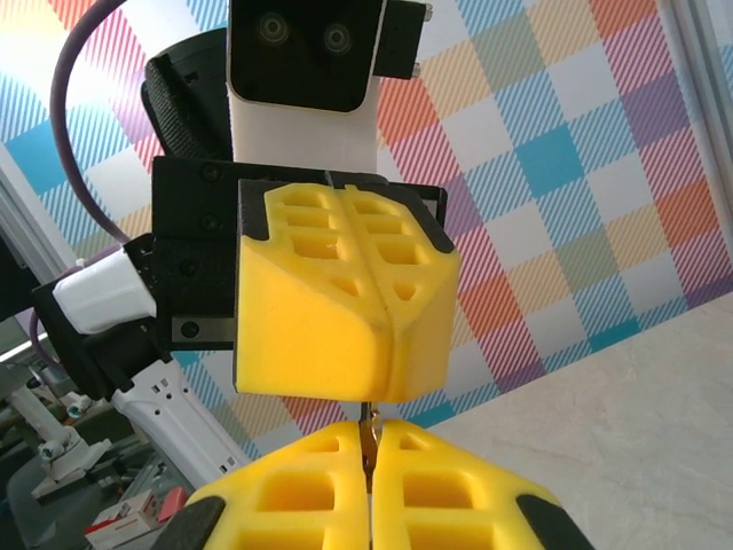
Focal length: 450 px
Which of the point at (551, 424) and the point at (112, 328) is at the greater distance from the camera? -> The point at (551, 424)
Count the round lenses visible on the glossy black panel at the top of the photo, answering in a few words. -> Two lenses.
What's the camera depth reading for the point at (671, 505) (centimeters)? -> 43.0 centimetres
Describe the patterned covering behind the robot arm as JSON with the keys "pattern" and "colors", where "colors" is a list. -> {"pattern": "checked", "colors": ["blue", "red", "orange", "purple", "white", "tan"]}
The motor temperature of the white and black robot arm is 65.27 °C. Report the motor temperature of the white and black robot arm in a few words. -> 65.27 °C
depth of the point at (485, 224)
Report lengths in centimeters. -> 71.7 centimetres
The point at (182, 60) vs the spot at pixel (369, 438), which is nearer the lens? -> The spot at pixel (369, 438)
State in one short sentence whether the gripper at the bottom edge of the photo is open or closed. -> The gripper is closed, or nearly so, on a thin object.
